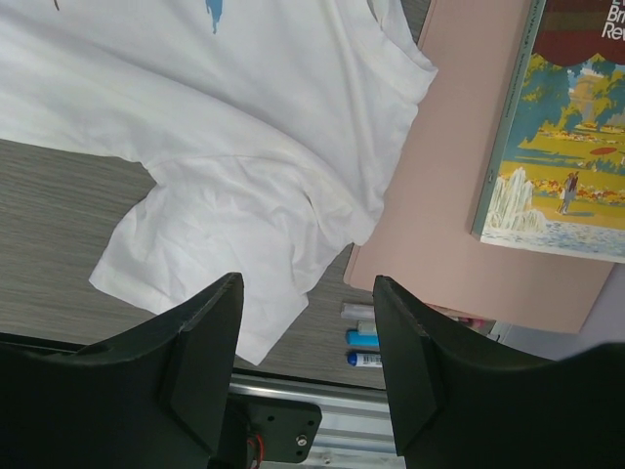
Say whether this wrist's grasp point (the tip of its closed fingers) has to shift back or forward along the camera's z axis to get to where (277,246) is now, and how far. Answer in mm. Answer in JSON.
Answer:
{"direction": "forward", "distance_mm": 159}

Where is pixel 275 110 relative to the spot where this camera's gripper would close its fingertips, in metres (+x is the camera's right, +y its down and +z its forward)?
(-0.024, -0.106, 0.123)

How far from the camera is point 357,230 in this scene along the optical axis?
315mm

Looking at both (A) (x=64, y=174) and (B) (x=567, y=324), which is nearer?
(A) (x=64, y=174)

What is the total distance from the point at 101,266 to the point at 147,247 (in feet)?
0.127

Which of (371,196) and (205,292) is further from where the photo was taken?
(371,196)

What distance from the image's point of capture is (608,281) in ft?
1.141

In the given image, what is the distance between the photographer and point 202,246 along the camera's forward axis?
11.71 inches

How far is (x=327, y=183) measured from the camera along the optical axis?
29.7 centimetres

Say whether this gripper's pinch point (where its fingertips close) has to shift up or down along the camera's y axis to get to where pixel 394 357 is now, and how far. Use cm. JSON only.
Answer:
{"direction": "down", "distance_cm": 1.8}

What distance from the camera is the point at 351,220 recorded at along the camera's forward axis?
312 millimetres

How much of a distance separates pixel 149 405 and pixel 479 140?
30.1 cm

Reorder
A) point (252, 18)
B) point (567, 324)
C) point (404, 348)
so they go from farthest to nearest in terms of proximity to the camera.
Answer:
point (567, 324) > point (252, 18) > point (404, 348)

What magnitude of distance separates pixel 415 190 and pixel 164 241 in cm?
20.1

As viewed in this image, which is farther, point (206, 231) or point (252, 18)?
point (206, 231)

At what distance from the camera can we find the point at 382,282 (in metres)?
0.130

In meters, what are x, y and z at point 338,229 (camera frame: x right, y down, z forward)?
(0.020, -0.004, 0.311)

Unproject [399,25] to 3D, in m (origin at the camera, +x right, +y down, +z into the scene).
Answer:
(0.060, -0.145, 0.265)

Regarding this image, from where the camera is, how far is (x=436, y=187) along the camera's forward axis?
0.309 metres

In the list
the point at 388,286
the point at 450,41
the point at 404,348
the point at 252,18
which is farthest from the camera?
the point at 450,41

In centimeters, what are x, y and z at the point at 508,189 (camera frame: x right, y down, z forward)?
(14.8, -3.4, 29.0)

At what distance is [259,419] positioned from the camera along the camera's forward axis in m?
0.365

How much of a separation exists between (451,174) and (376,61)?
0.350 ft

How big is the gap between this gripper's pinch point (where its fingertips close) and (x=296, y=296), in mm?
180

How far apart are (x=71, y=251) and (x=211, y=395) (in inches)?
9.56

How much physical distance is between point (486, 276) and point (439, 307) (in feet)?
0.162

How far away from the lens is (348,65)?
0.265 meters
